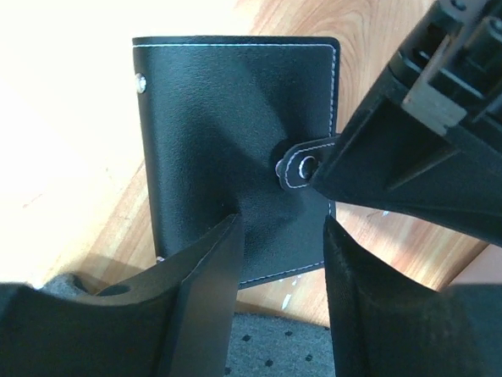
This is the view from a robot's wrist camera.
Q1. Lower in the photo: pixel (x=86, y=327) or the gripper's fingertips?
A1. pixel (x=86, y=327)

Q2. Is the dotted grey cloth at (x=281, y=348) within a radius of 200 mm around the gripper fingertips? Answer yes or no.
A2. yes

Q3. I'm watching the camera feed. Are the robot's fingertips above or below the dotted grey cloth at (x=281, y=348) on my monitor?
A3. above

